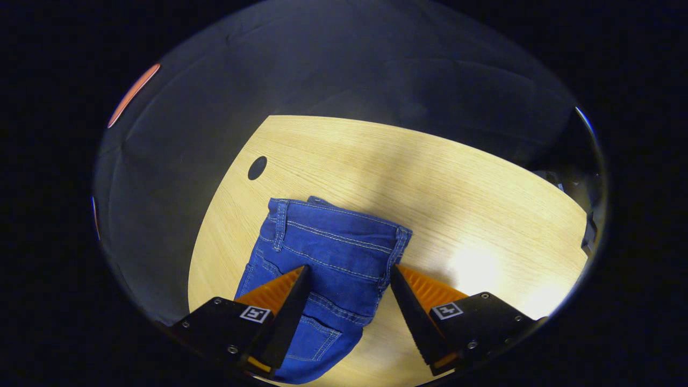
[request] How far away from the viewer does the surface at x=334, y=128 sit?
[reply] Its depth is about 24.3 centimetres.
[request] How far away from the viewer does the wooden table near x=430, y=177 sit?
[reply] Its depth is about 15.4 centimetres.
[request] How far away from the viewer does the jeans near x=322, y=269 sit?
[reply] Its depth is about 14.6 centimetres.
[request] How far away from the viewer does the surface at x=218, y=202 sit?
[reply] Its depth is about 32.2 centimetres.
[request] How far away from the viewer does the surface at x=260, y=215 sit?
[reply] Its depth is about 23.4 centimetres.
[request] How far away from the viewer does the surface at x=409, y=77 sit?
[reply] Its depth is about 38.2 centimetres.
